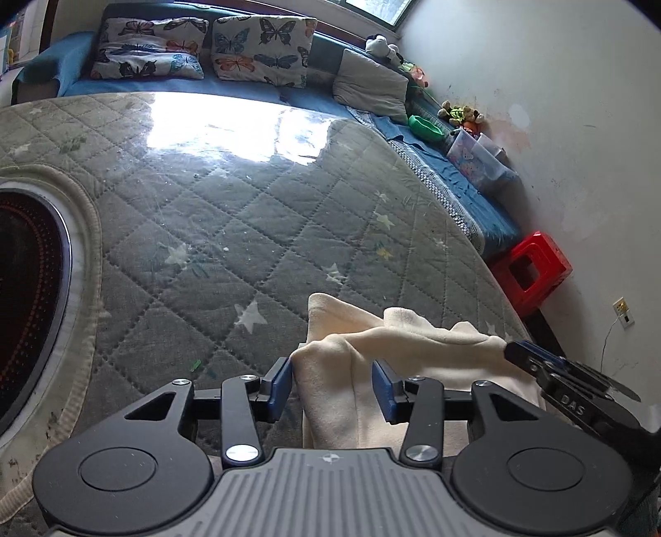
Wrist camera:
Tell me which of the cream garment at (396, 351) and the spot at pixel (424, 88) sits nearer to the lens.
the cream garment at (396, 351)

Tell me which of the spot at pixel (426, 182) and the spot at pixel (245, 170) sits nearer to the lens.
the spot at pixel (245, 170)

Tell me which of the spot at pixel (490, 67) and the spot at pixel (158, 339) sits nearer to the lens.
the spot at pixel (158, 339)

Tell me which of the spot at pixel (193, 117) and the spot at pixel (438, 38) sits nearer to the lens.
the spot at pixel (193, 117)

I want to know how far the spot at pixel (245, 170) is from the spot at pixel (424, 88). Measure in centimetres. Round it.
254 centimetres

What's the straight distance from the cream garment at (396, 351) over to the spot at pixel (438, 38)? Measure in centimetres. Round it.
304 centimetres

